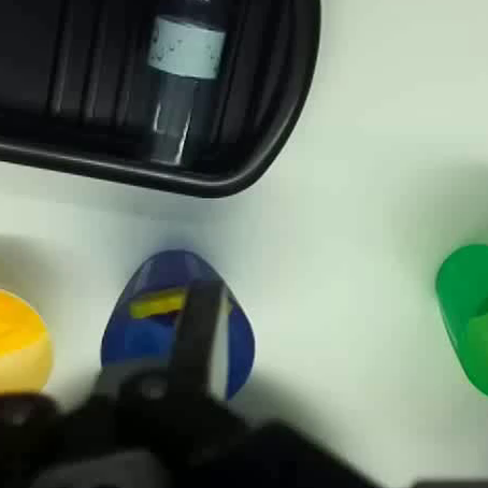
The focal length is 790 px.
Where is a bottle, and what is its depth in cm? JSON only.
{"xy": [190, 22], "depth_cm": 39.0}
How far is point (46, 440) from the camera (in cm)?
10.4
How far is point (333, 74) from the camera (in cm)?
44.1
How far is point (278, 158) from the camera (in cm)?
45.3
